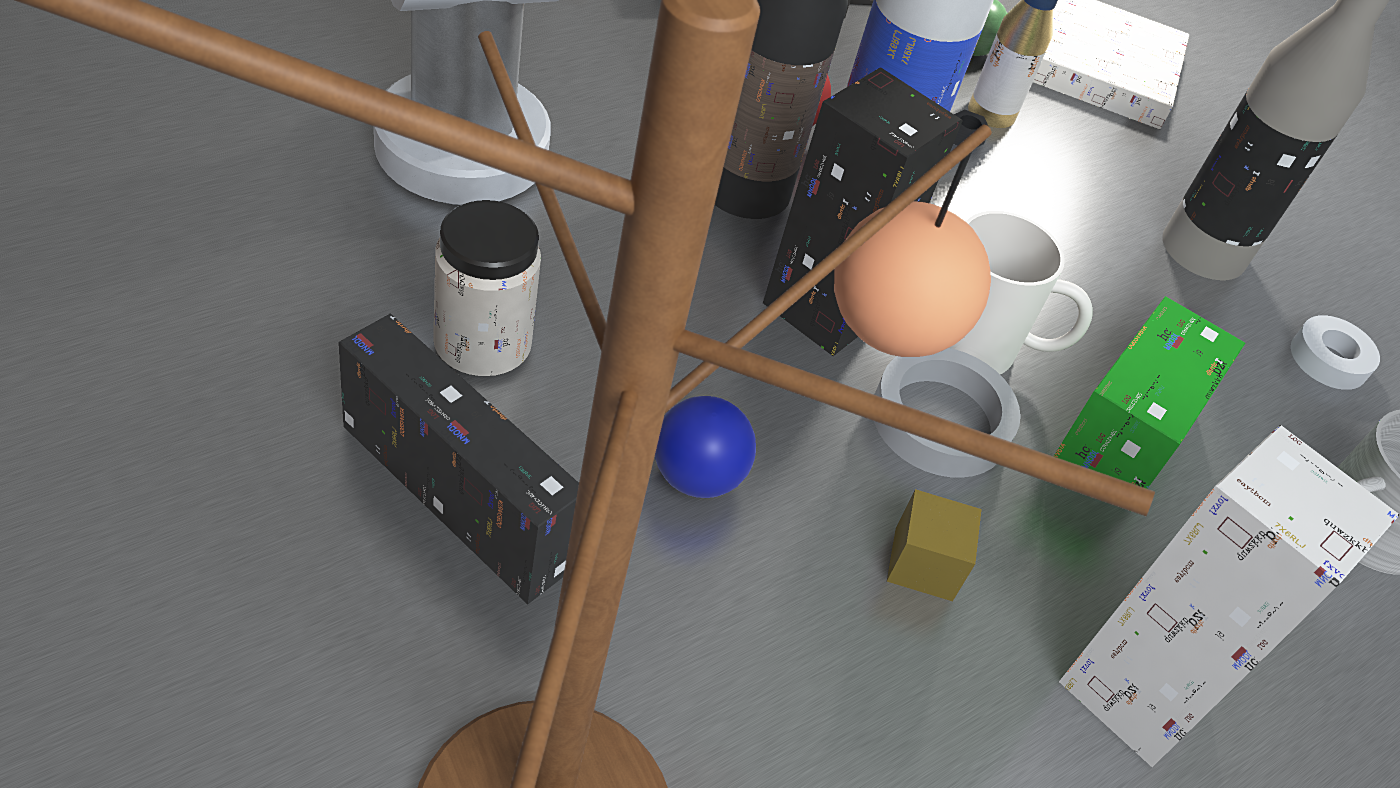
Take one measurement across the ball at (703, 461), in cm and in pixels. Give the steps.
Real span ~ 6.4 cm
Edges: (695, 496), (718, 398)
Span in pixels = sqrt((718 - 695)**2 + (496 - 398)**2) = 101 px
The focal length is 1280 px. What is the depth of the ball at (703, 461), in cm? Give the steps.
Depth = focal length * real span / span in pixels = 1280 * 6.4 / 101 = 81.1 cm
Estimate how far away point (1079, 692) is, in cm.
79.6
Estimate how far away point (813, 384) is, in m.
0.37
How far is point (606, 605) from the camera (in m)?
0.50
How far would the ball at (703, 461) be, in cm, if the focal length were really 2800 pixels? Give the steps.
Depth = focal length * real span / span in pixels = 2800 * 6.4 / 101 = 177.4 cm
